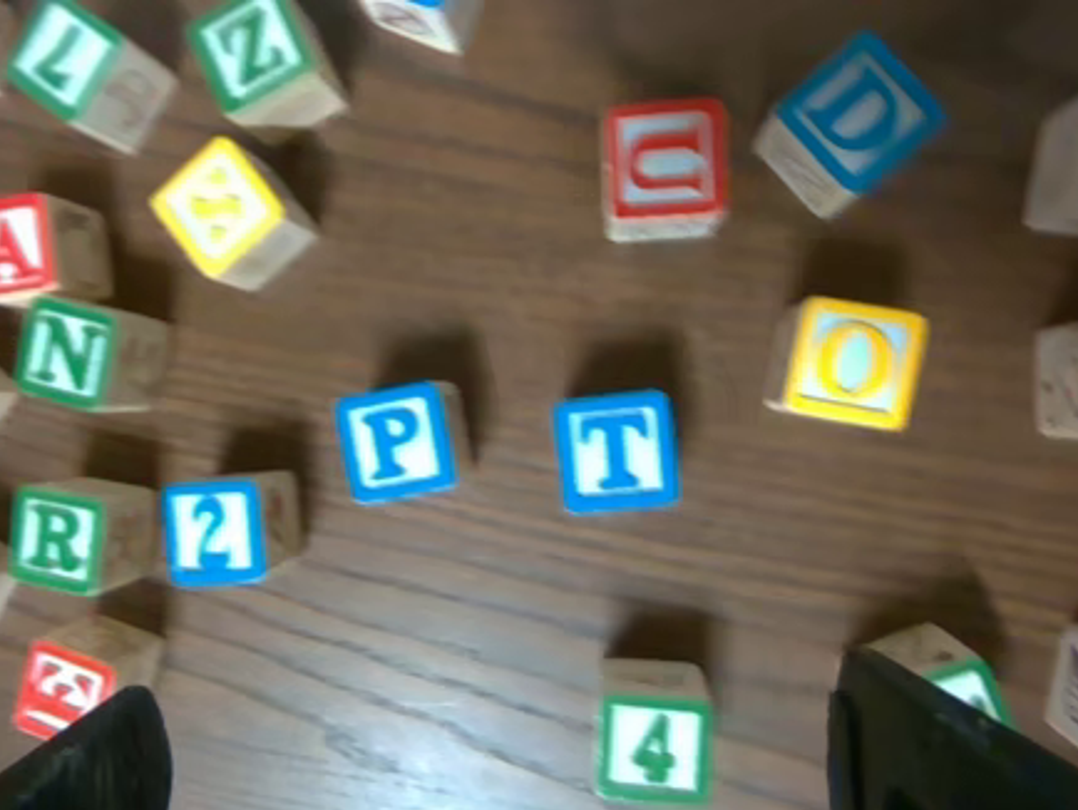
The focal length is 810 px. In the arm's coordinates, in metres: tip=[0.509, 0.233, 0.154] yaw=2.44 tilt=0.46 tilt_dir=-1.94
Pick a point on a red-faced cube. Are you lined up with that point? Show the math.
Red-faced cube: at (664, 182)
Going straight down, the gripper lands at: (560, 558)
Offset right in the picture: about 0.029 m
Offset up in the picture: about 0.103 m
Picture right, in the arm's axes = (cos(yaw), sin(yaw)) = (cos(2.44), sin(2.44)) = (-0.764, 0.645)
Picture up, in the arm's axes = (-sin(yaw), cos(yaw)) = (-0.645, -0.764)
Move = offset right * picture right + offset up * picture up = 0.029 * (-0.764, 0.645) + 0.103 * (-0.645, -0.764) = (-0.089, -0.060) m
Goal = tip + move = (0.509, 0.233) + (-0.089, -0.060) = (0.420, 0.173) m
Length of the move = sqrt((-0.089)^2 + (-0.060)^2) = 0.107 m
Lined up (within 0.02 m)? 0.107 >= 0.02, so no
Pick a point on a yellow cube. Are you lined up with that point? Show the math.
Yellow cube: at (850, 346)
Going straight down, the gripper lands at: (560, 558)
Offset right in the picture: about 0.076 m
Offset up in the picture: about 0.060 m
Picture right, in the arm's axes = (cos(yaw), sin(yaw)) = (cos(2.44), sin(2.44)) = (-0.764, 0.645)
Picture up, in the arm's axes = (-sin(yaw), cos(yaw)) = (-0.645, -0.764)
Move = offset right * picture right + offset up * picture up = 0.076 * (-0.764, 0.645) + 0.060 * (-0.645, -0.764) = (-0.097, 0.003) m
Goal = tip + move = (0.509, 0.233) + (-0.097, 0.003) = (0.412, 0.236) m
Length of the move = sqrt((-0.097)^2 + 0.003^2) = 0.097 m
Lined up (within 0.02 m)? 0.097 >= 0.02, so no
